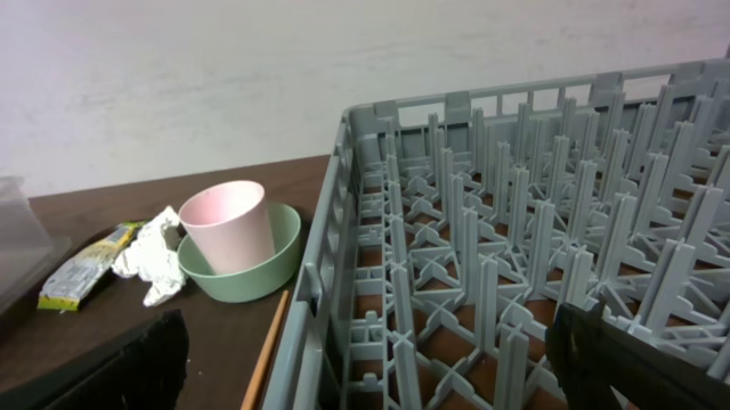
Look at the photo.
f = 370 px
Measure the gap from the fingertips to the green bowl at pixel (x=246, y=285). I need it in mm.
Estimated at 246 mm.

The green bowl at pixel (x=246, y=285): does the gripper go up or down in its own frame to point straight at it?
Move down.

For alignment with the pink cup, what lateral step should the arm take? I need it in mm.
From here, 101 mm to the left.

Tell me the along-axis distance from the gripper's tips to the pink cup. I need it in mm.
197 mm along the approach axis.

